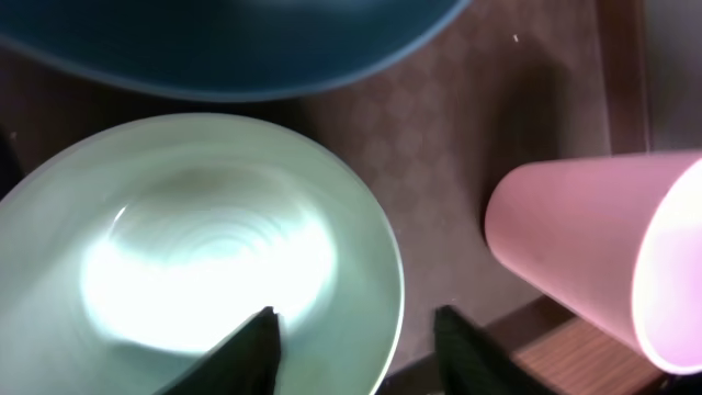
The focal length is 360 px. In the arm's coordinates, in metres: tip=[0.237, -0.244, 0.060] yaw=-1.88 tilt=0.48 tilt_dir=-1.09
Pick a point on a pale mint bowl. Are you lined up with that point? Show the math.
Pale mint bowl: pixel (195, 219)
Spot straight below the gripper: (309, 270)
Offset right in the picture ~ -0.040 m
Offset up in the picture ~ 0.023 m
Picture right, in the arm's axes = (cos(yaw), sin(yaw)) = (cos(-1.88), sin(-1.88)) = (-0.304, -0.953)
Picture up, in the arm's axes = (-sin(yaw), cos(yaw)) = (0.953, -0.304)
Move = offset right * picture right + offset up * picture up = -0.040 * (-0.304, -0.953) + 0.023 * (0.953, -0.304) = (0.034, 0.031) m
New position = tip + move = (0.237, -0.244) + (0.034, 0.031) = (0.271, -0.213) m
Length of the move = sqrt(0.034**2 + 0.031**2) = 0.046 m
Lined up (within 0.02 m)? 0.046 >= 0.02, so no
